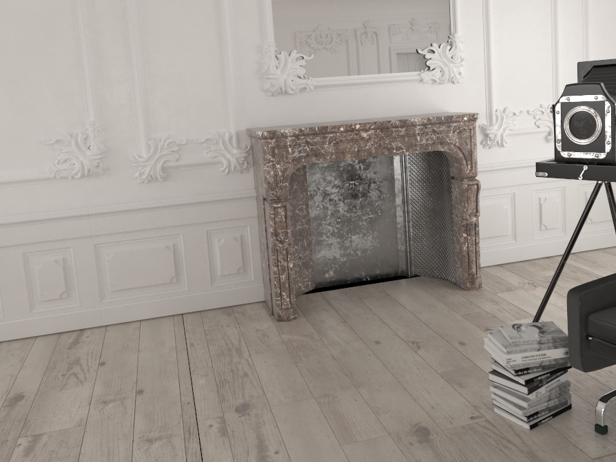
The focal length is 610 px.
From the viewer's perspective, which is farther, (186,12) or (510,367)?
(186,12)

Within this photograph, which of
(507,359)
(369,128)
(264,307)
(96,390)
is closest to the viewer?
(507,359)

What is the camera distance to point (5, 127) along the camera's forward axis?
12.5 feet

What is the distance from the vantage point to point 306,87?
165 inches

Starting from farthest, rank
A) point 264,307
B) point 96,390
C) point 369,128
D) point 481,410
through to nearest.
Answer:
point 264,307 → point 369,128 → point 96,390 → point 481,410

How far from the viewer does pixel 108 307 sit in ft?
13.7

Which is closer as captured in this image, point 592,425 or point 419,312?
point 592,425

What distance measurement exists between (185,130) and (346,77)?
3.91 ft

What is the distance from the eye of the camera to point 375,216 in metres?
4.65

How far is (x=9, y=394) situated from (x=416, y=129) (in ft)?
9.23

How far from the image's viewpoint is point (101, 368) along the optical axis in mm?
3549

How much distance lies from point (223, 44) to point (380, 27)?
114cm

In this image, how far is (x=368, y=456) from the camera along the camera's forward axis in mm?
2523

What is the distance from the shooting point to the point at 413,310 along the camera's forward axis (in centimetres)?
404

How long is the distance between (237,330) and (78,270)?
1.14 meters

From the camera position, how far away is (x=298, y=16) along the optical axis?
4.10m

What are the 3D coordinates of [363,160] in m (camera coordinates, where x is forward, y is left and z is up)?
(4.54, -0.42, 0.53)

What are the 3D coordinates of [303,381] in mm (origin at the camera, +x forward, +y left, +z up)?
(3198, 22, -760)

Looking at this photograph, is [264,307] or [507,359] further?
[264,307]

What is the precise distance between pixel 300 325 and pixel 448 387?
119cm

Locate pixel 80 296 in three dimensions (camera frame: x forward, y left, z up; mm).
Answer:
(4121, 1499, -427)

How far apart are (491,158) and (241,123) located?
1963 millimetres

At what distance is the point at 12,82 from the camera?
12.3 feet
